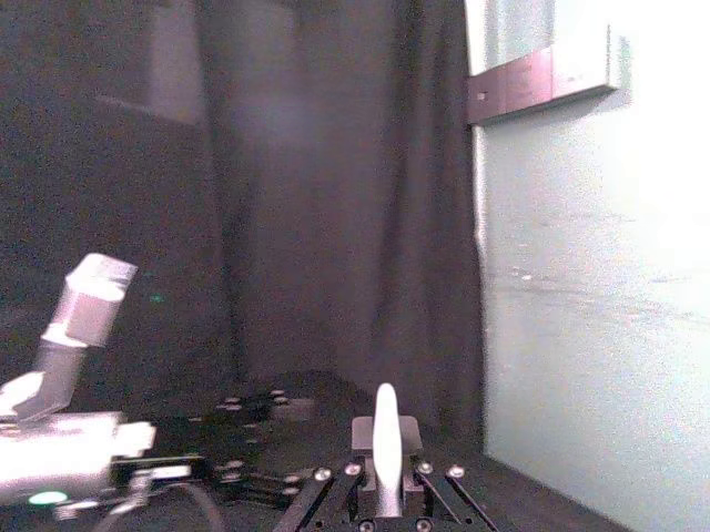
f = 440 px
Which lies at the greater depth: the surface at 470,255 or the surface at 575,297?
The surface at 470,255.

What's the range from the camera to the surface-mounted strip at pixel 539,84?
Approx. 69.8 cm.

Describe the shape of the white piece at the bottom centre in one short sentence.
It is long and narrow with a rounded, tapering tip.

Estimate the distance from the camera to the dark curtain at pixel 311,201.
Approx. 80.0 cm.

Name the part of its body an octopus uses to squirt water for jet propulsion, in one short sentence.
An octopus squirts water through its siphon.

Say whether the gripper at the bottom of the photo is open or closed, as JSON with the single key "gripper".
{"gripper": "closed"}

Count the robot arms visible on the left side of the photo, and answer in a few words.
One robot arm

